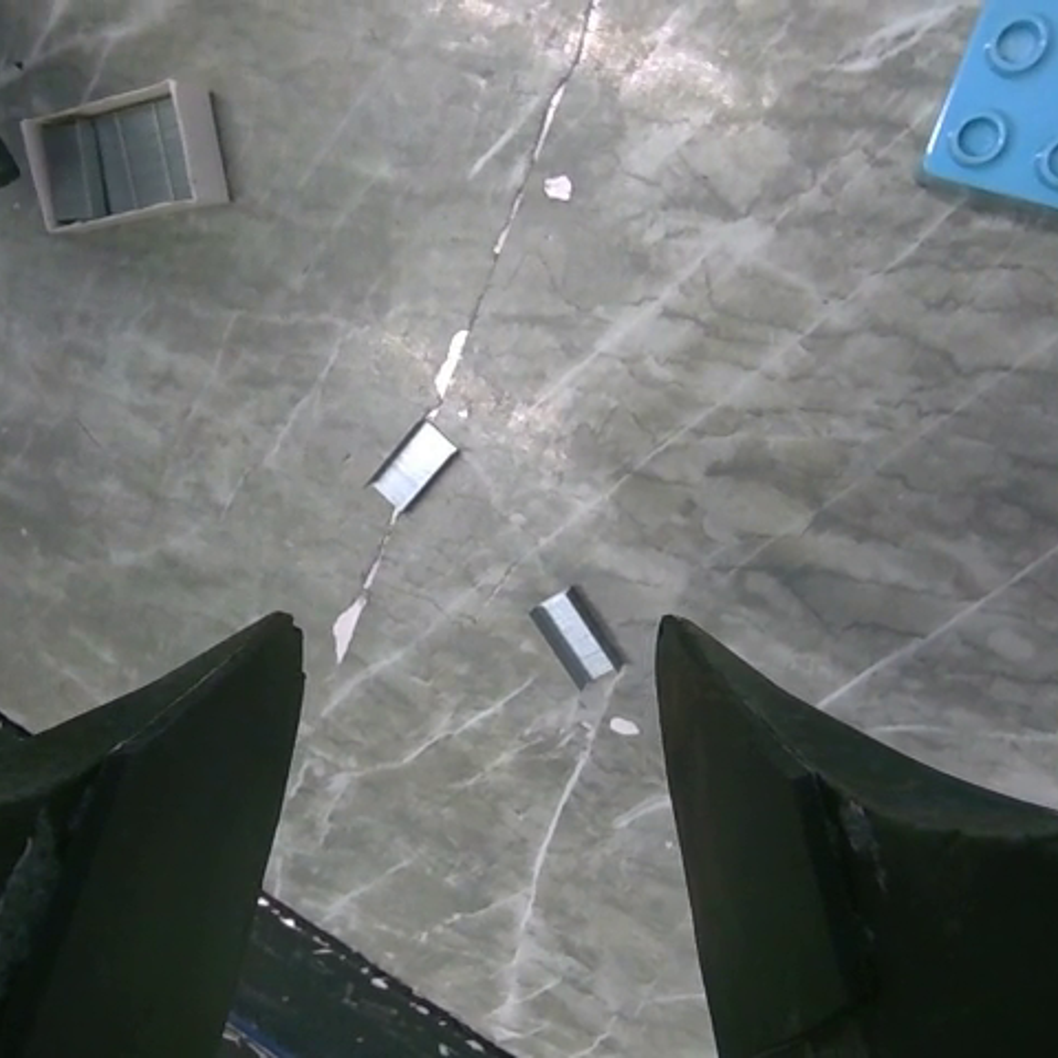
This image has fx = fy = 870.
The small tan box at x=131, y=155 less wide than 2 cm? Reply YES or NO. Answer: NO
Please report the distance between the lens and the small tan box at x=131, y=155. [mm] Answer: 243
